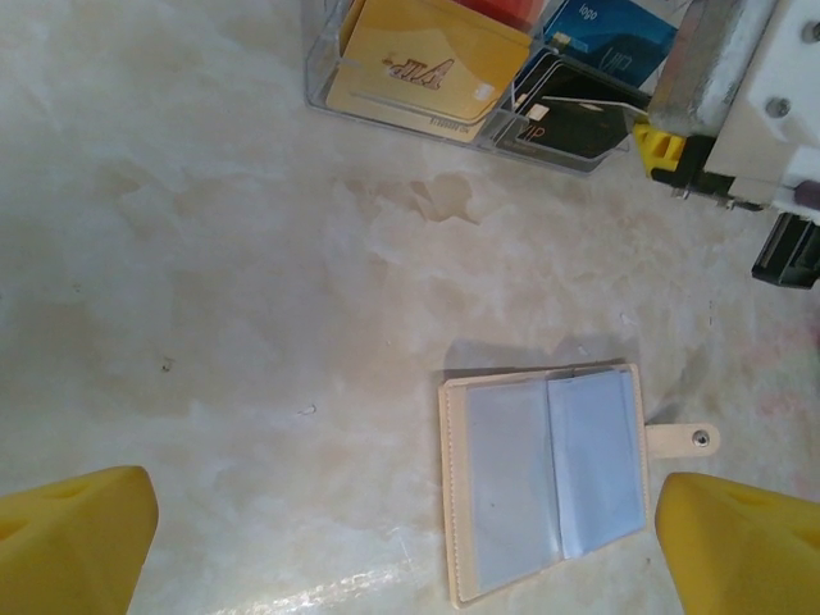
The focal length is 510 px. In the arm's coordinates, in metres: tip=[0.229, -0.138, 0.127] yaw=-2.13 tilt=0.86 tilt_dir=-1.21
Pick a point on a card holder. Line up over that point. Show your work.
Card holder: at (545, 479)
Where the gripper would land: (227, 450)
Error right in the image: about 0.163 m
Error up in the image: about -0.019 m
Image right, in the arm's axes = (cos(yaw), sin(yaw)) = (cos(-2.13), sin(-2.13)) = (-0.531, -0.848)
Image up, in the arm's axes = (-sin(yaw), cos(yaw)) = (0.848, -0.531)
Move = error right * image right + error up * image up = 0.163 * (-0.531, -0.848) + (-0.019) * (0.848, -0.531) = (-0.103, -0.128) m
New position = tip + move = (0.229, -0.138) + (-0.103, -0.128) = (0.126, -0.266) m
Length of the move = sqrt((-0.103)^2 + (-0.128)^2) = 0.164 m
Lined up before the move (within 0.02 m)? 0.164 >= 0.02, so no
